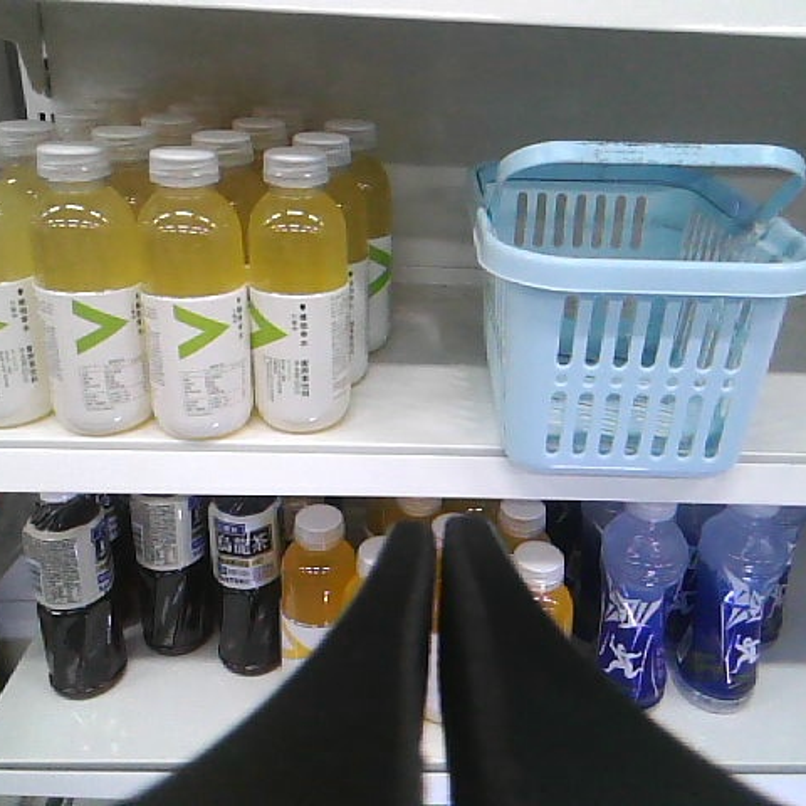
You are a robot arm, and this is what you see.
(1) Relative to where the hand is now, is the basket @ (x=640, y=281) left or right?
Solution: The basket @ (x=640, y=281) is positioned to the gripper's right.
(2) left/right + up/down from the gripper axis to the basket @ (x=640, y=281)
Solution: The alignment correction needed for the basket @ (x=640, y=281) in the gripper's own frame is 11.3 centimeters to the right and 4.6 centimeters down.
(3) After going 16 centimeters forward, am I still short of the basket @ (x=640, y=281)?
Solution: yes
